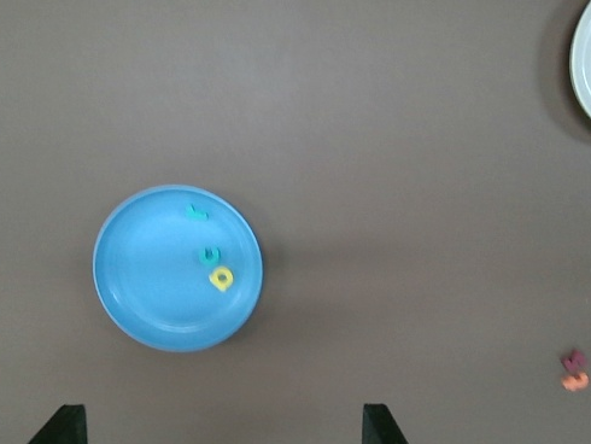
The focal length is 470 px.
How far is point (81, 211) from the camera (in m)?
0.555
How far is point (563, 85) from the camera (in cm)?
53.6
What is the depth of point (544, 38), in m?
0.526
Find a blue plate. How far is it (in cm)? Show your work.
Location: (177, 261)
Endpoints: (93, 268), (262, 268)
Size in the image = 262 - 93 = 169 px
Actual size ≈ 19.7 cm
Depth = focal length × actual size / size in the image = 470 × 19.7 / 169 = 54.8 cm
